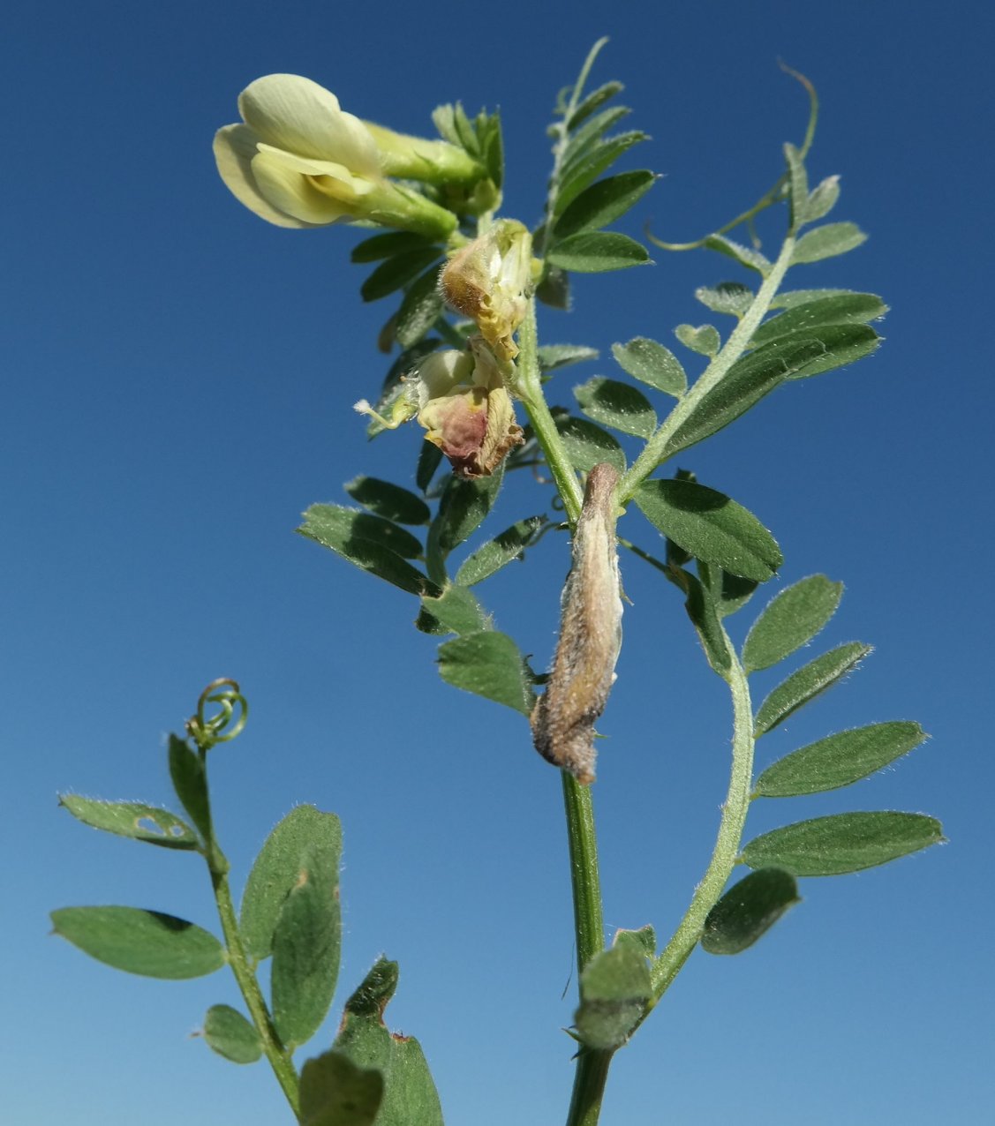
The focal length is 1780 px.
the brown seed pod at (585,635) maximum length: 26 mm
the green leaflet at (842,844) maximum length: 18 mm
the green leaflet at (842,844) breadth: 5 mm
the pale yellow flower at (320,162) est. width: 13 mm
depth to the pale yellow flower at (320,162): 178 mm
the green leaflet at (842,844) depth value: 162 mm
